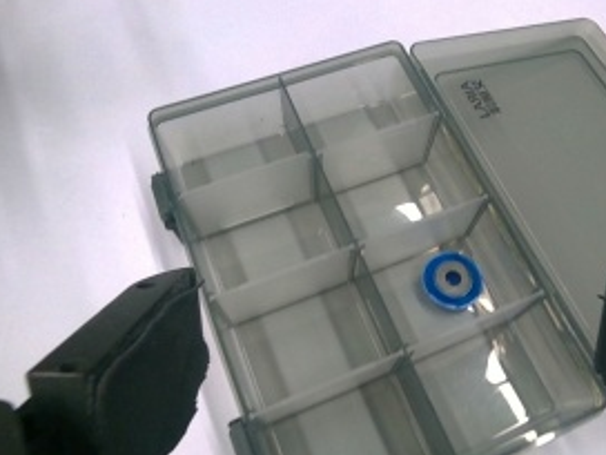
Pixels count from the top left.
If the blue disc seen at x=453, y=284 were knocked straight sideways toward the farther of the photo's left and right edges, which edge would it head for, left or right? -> Left.
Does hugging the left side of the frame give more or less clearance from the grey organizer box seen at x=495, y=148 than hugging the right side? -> More.
